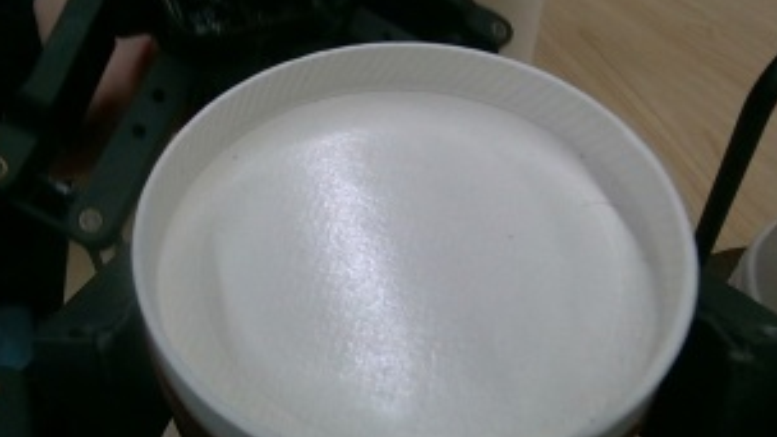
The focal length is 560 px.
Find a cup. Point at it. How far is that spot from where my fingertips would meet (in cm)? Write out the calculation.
Where the fingertips would meet: at (387, 277), depth ~ 11.2 cm
Cup: at (415, 254), depth ~ 8.4 cm
Forward = object depth - fingertip depth = 8.4 - 11.2 = -2.8 cm
Right of the fingertips ~ 0.2 cm
Down from the fingertips ~ -0.6 cm
Straight-line distance = sqrt(forward**2 + right**2 + down**2) = sqrt((-2.8)**2 + 0.2**2 + (-0.6)**2) = 2.9 cm
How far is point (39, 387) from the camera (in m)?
0.07
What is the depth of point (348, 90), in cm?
10.8
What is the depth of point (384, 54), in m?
0.10
